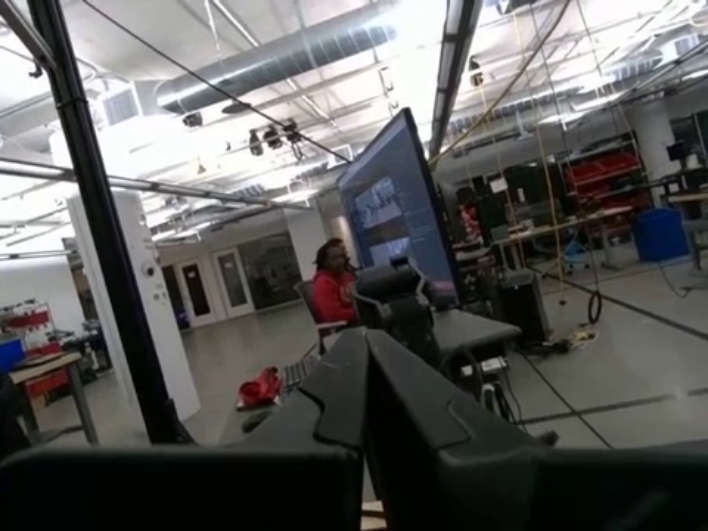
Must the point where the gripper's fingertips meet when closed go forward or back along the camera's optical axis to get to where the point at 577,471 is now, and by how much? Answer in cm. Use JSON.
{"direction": "back", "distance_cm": 7.4}

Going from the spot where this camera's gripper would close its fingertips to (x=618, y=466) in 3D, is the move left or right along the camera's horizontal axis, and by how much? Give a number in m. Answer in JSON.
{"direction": "right", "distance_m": 0.017}

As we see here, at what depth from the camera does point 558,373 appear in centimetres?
336.5

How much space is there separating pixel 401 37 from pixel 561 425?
8.943ft

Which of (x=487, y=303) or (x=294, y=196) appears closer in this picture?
(x=487, y=303)

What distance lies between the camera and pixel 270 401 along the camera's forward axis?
4.282ft

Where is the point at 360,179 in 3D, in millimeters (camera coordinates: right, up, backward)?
(16, 247, -1382)

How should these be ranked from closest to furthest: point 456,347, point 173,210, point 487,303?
point 456,347, point 487,303, point 173,210

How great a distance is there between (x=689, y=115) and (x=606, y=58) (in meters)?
1.054

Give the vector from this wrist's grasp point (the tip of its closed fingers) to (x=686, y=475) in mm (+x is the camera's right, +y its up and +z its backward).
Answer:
(22, 3, 73)

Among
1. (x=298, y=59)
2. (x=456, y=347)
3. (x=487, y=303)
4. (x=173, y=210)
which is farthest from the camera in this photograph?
(x=173, y=210)

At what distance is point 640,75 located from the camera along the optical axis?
17.039 ft

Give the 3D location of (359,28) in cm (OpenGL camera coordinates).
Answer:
(3.0, 160.7, -325.6)

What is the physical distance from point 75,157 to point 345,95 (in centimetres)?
454.4

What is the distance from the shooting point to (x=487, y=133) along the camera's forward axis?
5.147 meters

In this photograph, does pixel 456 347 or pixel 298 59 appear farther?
pixel 298 59

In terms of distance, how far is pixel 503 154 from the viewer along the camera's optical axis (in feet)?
16.994

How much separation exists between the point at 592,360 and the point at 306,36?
3.012 m

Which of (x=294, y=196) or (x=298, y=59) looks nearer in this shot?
(x=298, y=59)

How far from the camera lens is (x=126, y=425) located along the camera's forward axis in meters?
3.926

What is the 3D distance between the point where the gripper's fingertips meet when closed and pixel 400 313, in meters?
0.396

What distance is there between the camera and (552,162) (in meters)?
5.249

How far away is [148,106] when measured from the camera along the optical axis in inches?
139.16

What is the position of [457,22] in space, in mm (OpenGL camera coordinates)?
(599, 1410, -2827)

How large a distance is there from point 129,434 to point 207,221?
7.519ft

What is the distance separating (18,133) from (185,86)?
134.0 cm

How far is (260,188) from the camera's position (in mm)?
5143
